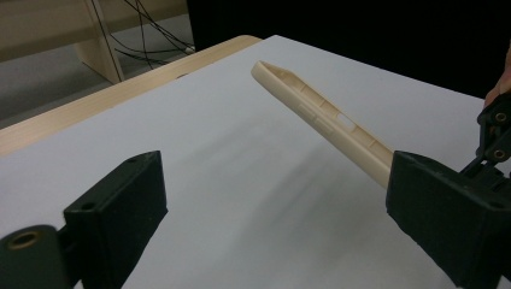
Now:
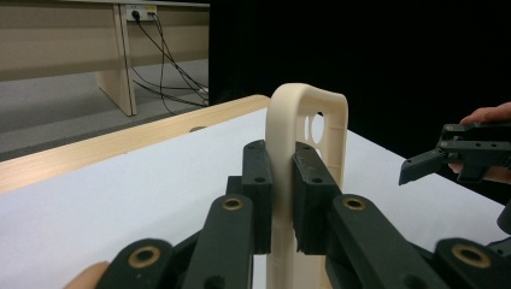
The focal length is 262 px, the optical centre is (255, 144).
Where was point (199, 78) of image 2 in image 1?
[184, 37]
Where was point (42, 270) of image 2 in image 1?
[50, 217]
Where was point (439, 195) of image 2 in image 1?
[436, 104]
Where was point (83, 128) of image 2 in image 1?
hidden
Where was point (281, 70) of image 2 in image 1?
[266, 11]
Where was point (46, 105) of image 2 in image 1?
[32, 88]
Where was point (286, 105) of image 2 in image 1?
moved
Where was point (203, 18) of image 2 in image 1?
out of view
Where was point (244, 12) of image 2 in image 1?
out of view
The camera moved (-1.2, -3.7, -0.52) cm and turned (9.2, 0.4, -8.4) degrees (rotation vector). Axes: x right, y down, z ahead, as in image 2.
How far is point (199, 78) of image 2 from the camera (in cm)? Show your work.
Match in image 1: (184, 37)
Lens distortion: small
With the camera's turn undone = (184, 37) rotated by (-9.2, -0.4, 8.4) degrees = (198, 74)
Parallax in y = 74 - 78 = -4 px, too small to triangulate
Depth ≈ 224.2 cm
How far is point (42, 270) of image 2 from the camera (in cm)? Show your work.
Match in image 1: (50, 217)
Lens distortion: small
With the camera's turn undone = (50, 217) rotated by (-9.2, -0.4, 8.4) degrees = (24, 232)
Parallax in y = 232 - 270 = -38 px
Pixels from centre = 232 - 144 = 88 px
Depth = (focal length · move down - pixels from centre · move ahead) / parallax = (262 · (-3.7) - 88 · (-0.52)) / (-38) = (-969.4 - (-45.76)) / (-38) = -923.64 / (-38) = 24.3 cm
